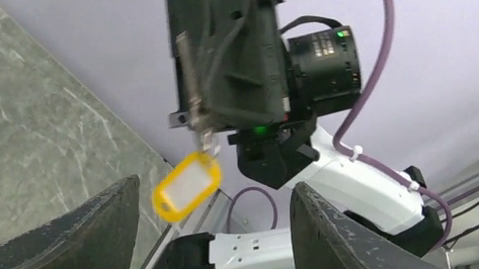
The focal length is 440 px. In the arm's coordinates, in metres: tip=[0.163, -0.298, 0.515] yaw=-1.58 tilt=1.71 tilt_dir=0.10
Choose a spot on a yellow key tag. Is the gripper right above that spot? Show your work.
Yellow key tag: at (189, 184)
Where the gripper would land: below the picture
Error right in the picture ≈ 0.017 m
Error up in the picture ≈ 0.041 m
Picture right, in the arm's axes = (cos(yaw), sin(yaw)) = (cos(-1.58), sin(-1.58)) = (-0.009, -1.000)
Picture up, in the arm's axes = (-sin(yaw), cos(yaw)) = (1.000, -0.009)
Move = error right * picture right + error up * picture up = 0.017 * (-0.009, -1.000) + 0.041 * (1.000, -0.009) = (0.041, -0.017) m
Target = tip + move = (0.163, -0.298) + (0.041, -0.017) = (0.204, -0.315) m
Distance to move = sqrt(0.041^2 + (-0.017)^2) = 0.044 m
Lined up (within 0.02 m)? 0.044 >= 0.02, so no
